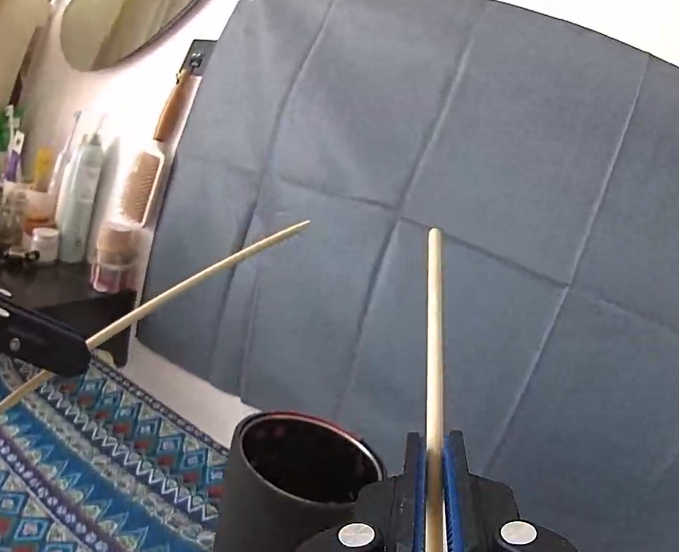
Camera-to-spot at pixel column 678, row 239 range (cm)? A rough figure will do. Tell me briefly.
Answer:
Its depth is about 38 centimetres.
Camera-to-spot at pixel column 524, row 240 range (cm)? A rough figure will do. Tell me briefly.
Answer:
Its depth is about 45 centimetres.
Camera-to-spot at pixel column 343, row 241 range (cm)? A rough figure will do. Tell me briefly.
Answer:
Its depth is about 54 centimetres.
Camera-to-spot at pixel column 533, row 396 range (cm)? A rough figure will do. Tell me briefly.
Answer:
Its depth is about 45 centimetres.
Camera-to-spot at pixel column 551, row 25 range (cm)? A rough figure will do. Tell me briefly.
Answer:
Its depth is about 43 centimetres.
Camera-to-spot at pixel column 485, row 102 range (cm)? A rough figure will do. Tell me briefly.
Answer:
Its depth is about 47 centimetres.
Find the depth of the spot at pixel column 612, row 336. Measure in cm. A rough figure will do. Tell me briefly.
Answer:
Around 42 centimetres.
